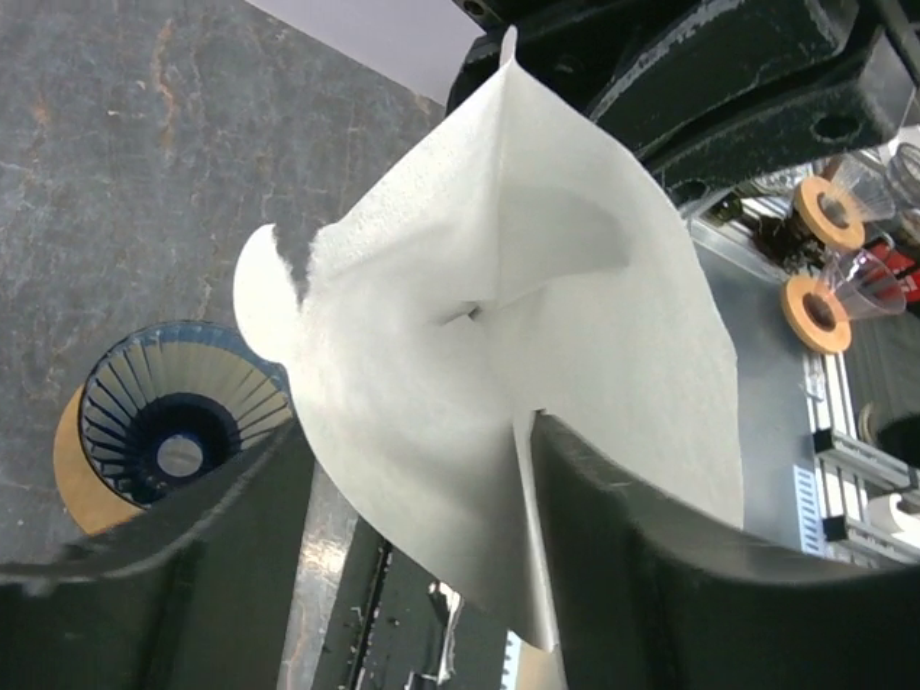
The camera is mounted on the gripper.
| the dark blue ribbed dripper at pixel (167, 424) distance along gripper axis (mm) | 104 |
| the dark blue ribbed dripper at pixel (167, 424) offset from gripper (L/R) (mm) | left 139 |
